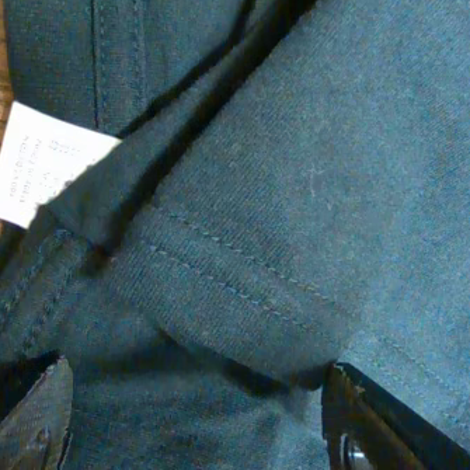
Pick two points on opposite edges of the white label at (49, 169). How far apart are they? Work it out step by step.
Actual size ≈ 2.4 cm
Endpoints: (29, 224), (66, 123)
Size in pixels = √((66 - 29)² + (224 - 123)²) = 108 px
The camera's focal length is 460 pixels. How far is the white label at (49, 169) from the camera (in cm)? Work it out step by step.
Depth = focal length · actual size / size in pixels = 460 · 2.4 / 108 = 10.2 cm
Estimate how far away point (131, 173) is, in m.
0.104
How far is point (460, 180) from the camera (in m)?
0.129
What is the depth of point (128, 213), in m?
0.104
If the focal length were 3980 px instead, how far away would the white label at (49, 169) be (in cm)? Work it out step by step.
Depth = focal length · actual size / size in pixels = 3980 · 2.4 / 108 = 88.4 cm
